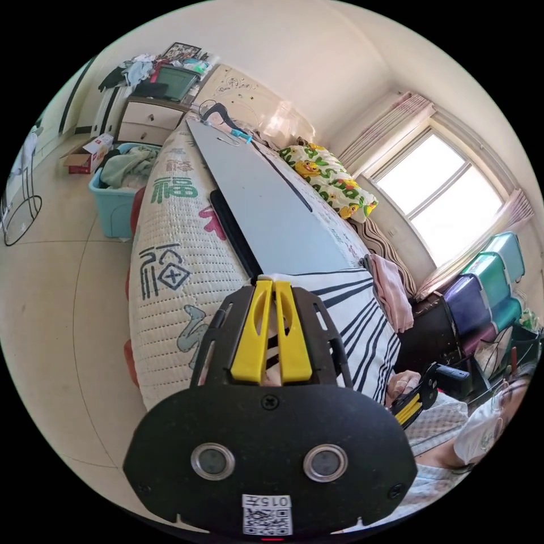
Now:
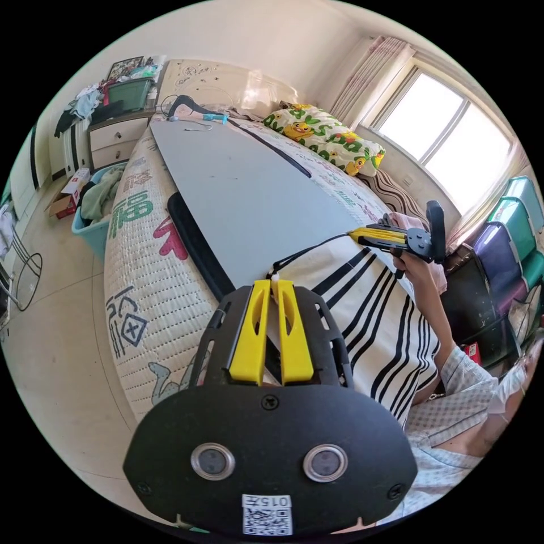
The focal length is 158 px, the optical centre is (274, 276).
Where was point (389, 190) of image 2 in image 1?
[374, 237]
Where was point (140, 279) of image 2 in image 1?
[187, 241]
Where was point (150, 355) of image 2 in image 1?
[188, 299]
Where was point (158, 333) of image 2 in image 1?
[200, 283]
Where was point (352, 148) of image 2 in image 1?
[350, 195]
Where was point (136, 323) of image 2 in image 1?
[178, 272]
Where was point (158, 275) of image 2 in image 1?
[203, 243]
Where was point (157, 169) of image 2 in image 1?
[197, 165]
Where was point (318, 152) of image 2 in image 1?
[319, 192]
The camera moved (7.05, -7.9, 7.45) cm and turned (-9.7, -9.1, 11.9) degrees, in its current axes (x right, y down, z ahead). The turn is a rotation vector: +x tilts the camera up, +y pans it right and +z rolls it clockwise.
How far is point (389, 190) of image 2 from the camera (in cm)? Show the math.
In image 1: (374, 237)
Lens distortion: too large to triangulate
Depth by eye ≈ 133.9 cm
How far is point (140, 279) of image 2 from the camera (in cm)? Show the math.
In image 1: (187, 241)
Lens distortion: too large to triangulate
Depth by eye ≈ 18.2 cm
